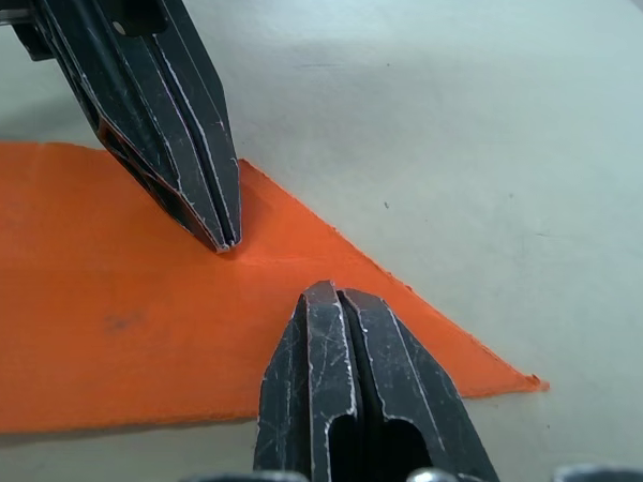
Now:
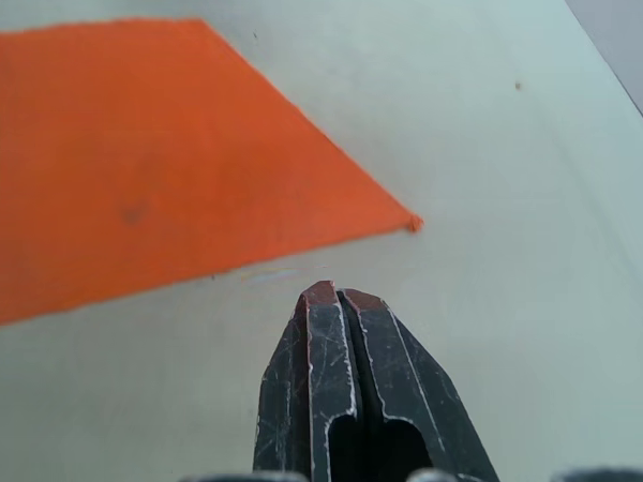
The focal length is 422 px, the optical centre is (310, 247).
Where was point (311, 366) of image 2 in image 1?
on the gripper
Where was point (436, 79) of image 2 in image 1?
[629, 241]
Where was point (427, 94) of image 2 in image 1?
[620, 265]
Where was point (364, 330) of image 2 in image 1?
on the gripper
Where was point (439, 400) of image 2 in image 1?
on the gripper
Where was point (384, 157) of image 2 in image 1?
[576, 370]
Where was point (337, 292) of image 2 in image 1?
on the gripper
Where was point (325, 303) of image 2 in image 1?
on the gripper
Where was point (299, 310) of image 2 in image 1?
on the gripper
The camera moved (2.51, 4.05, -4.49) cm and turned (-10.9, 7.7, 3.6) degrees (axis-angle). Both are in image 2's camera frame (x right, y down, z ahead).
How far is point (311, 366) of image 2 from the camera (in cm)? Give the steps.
Match in image 1: it moves with the camera, so can't triangulate
Depth ~ 6.4 cm
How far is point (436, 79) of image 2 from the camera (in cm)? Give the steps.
Match in image 1: (629, 241)
Lens distortion: small
Corrected for the turn = (629, 241) rotated by (10.9, -7.7, -3.6) degrees = (551, 146)
Disparity in x = 551 - 436 = 115 px
Pixels from centre = 551 - 310 = 241 px
Depth = (focal length * move right - pixels from centre * move ahead) / disparity = (422 * 2.51 - 241 * (-4.49)) / 115 = (1059.22 - (-1082.09)) / 115 = 2141.31 / 115 = 18.6 cm
